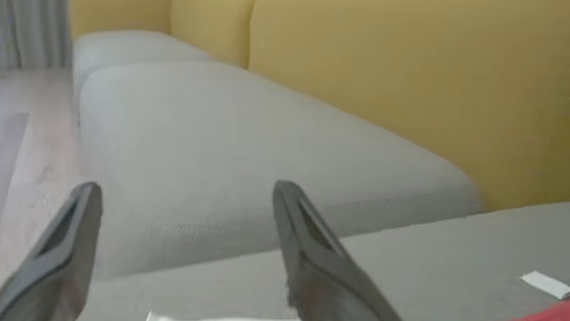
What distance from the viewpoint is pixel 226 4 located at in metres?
1.736

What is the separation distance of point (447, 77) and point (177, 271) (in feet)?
2.150

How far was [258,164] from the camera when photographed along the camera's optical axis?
645mm

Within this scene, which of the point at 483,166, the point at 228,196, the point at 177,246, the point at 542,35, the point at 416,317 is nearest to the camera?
the point at 416,317

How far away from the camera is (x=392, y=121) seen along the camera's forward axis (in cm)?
96.8

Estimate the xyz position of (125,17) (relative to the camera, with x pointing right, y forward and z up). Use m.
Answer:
(-0.953, 2.480, 0.873)

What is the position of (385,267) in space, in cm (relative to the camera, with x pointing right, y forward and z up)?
(8.6, 40.9, -9.5)

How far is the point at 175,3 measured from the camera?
8.061 ft

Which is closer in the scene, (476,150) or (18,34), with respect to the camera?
(476,150)

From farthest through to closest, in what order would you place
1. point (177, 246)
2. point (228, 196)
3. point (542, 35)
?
point (542, 35), point (228, 196), point (177, 246)

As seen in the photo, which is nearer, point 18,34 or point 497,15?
point 497,15

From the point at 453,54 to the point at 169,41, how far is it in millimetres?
1474

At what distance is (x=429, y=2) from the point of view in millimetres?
881

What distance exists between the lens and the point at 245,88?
108.6 centimetres

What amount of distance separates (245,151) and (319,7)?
66.4 centimetres

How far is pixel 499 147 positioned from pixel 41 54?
328.3 centimetres

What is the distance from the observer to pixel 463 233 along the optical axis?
19.40 inches

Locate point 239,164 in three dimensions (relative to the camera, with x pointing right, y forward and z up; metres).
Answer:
(-0.067, 0.644, -0.005)

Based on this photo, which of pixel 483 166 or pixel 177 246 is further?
pixel 483 166

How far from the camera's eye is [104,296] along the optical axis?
0.327 m

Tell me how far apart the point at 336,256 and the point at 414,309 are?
290 mm

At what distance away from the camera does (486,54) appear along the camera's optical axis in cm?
78.1

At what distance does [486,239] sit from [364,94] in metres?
0.610
